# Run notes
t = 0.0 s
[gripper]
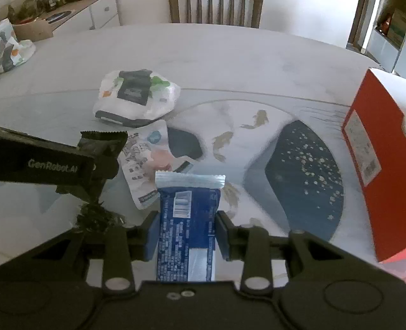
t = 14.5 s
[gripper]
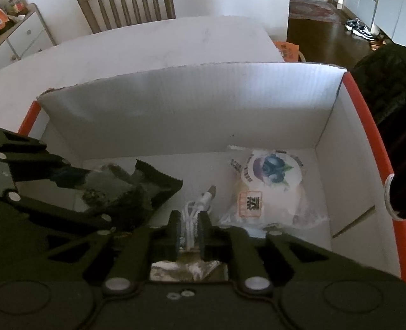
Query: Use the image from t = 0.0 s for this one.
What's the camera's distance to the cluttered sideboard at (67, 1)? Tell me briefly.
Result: That's 0.761 meters.
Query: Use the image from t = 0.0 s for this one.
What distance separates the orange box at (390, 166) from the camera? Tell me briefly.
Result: Looks like 0.191 meters.
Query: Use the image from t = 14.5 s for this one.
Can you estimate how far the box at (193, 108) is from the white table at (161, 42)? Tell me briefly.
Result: Approximately 0.265 meters.
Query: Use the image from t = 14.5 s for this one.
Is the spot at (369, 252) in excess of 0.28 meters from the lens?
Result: no
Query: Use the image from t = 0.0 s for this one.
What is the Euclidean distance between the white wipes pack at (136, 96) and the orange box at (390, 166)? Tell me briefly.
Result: Close to 0.314 meters.
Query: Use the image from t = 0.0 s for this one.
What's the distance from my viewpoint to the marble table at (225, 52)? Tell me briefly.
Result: Approximately 0.429 meters.
